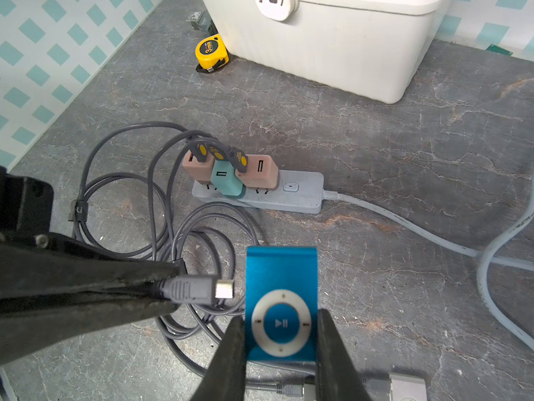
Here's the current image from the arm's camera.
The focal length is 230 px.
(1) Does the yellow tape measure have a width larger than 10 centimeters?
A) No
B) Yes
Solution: A
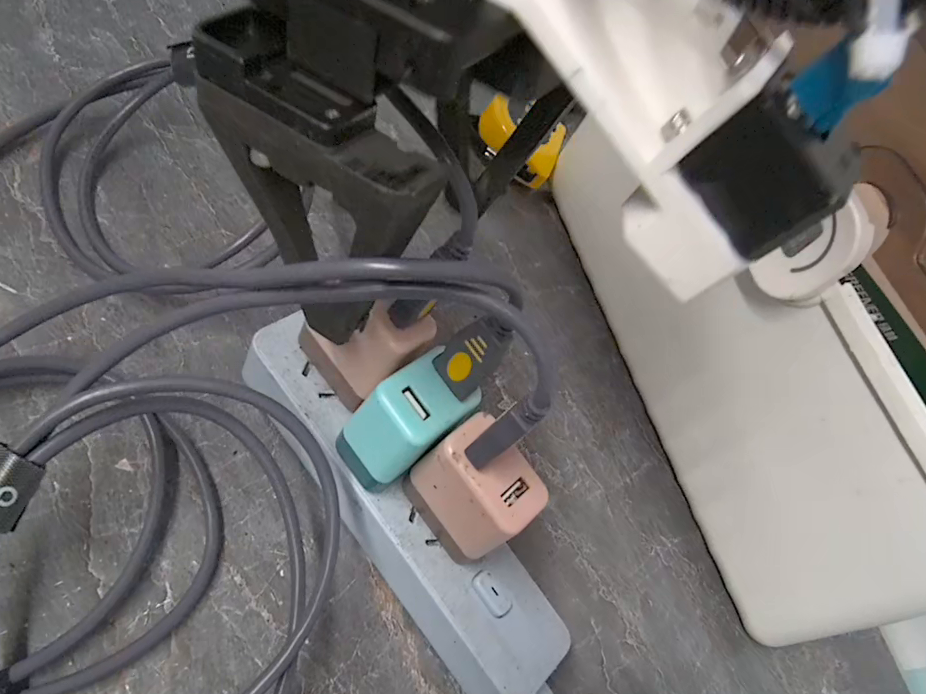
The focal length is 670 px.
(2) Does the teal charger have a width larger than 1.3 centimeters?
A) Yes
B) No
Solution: A
